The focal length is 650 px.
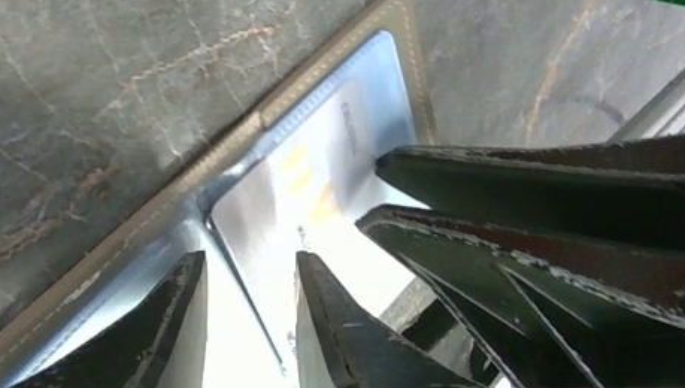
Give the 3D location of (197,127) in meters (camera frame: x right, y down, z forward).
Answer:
(-0.033, -0.015, 0.142)

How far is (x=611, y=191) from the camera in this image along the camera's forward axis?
0.178 metres

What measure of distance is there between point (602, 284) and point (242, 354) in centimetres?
9.5

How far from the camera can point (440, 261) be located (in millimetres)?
180

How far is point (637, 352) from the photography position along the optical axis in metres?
0.180

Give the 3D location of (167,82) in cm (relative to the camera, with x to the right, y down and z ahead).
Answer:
(-3.6, -2.3, 13.0)

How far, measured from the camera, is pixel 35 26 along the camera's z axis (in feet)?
0.339

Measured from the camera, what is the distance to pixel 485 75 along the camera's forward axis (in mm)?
241

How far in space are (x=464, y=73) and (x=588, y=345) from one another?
0.097 metres

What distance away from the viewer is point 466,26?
0.705 feet

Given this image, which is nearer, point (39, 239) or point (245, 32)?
point (39, 239)

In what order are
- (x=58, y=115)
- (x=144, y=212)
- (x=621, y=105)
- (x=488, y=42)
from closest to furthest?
(x=58, y=115), (x=144, y=212), (x=488, y=42), (x=621, y=105)

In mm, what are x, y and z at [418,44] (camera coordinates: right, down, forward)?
(22, -44, 195)

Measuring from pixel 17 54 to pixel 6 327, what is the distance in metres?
0.056

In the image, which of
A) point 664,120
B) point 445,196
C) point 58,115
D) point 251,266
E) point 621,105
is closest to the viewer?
point 58,115

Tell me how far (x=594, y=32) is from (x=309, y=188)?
192 millimetres

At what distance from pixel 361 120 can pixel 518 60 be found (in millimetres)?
101

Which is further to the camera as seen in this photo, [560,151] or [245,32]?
[560,151]

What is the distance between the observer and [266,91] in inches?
6.09

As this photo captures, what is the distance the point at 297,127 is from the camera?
16.4 cm

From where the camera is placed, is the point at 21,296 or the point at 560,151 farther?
the point at 560,151

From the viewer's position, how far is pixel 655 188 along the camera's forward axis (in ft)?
0.572

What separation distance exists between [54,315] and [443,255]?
99mm
